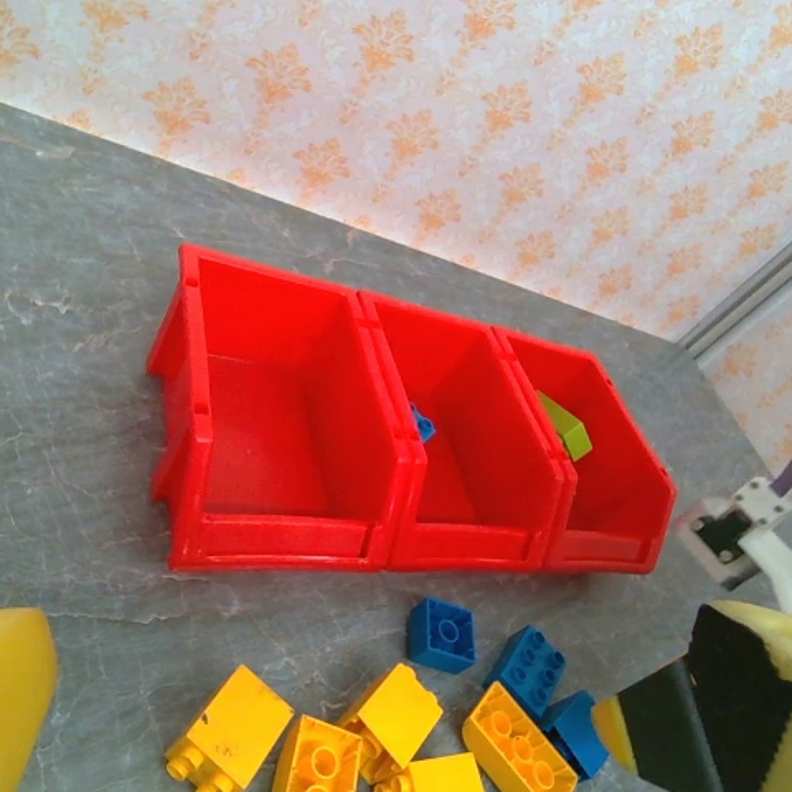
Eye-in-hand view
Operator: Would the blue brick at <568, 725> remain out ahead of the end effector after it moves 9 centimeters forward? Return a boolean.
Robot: true
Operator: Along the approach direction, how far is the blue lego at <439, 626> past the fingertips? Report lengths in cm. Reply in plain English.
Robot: In the pointing direction, the distance still to close between the jaws and the blue lego at <439, 626> is 20.4 centimeters.
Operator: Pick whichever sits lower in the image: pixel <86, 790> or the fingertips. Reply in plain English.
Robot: In the image, pixel <86, 790> appears lower than the fingertips.
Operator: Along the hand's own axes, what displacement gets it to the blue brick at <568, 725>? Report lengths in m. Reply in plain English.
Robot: In the end effector's own frame, reaching the blue brick at <568, 725> takes a move of 0.111 meters right, 0.243 meters down and 0.172 meters forward.
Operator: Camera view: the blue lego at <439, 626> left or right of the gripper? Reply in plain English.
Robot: To bring the tool in line with the blue lego at <439, 626>, nudge it right.
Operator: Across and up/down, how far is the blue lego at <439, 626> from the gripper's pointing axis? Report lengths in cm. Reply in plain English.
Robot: To center the blue lego at <439, 626> on the tool axis, the gripper moves 4.1 centimeters right and 20.3 centimeters down.
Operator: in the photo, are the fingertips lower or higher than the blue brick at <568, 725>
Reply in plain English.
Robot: In the photo, the fingertips appear higher than the blue brick at <568, 725>.
